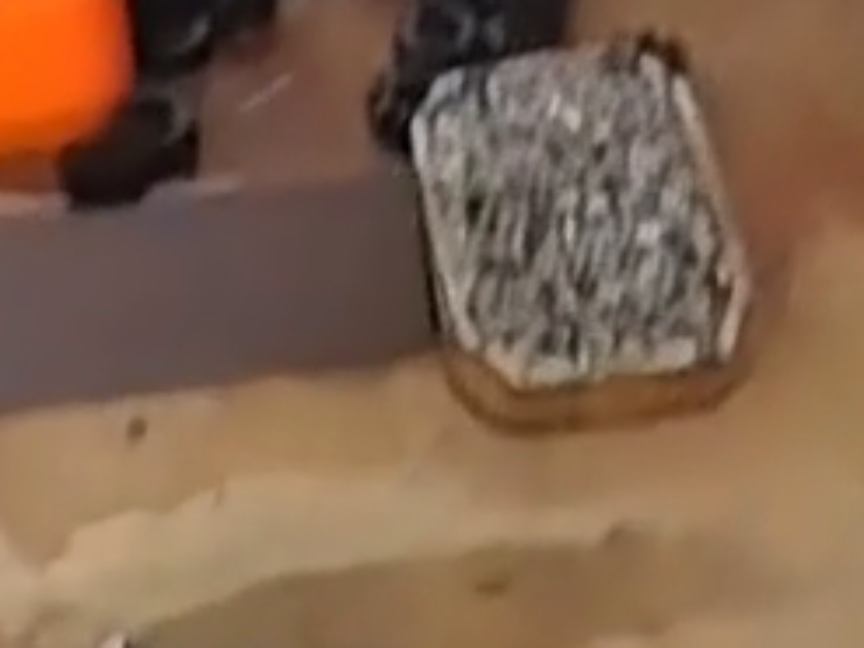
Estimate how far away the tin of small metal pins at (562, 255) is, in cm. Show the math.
Edge pixels: (550, 47), (612, 424)
Real span ≈ 8.0 cm
Span in the image = √((612 − 550)² + (424 − 47)²) = 382 px
Focal length ≈ 2250 px
Distance = focal length × real span ÷ span in the image = 2250 × 8.0 ÷ 382 = 47.1 cm
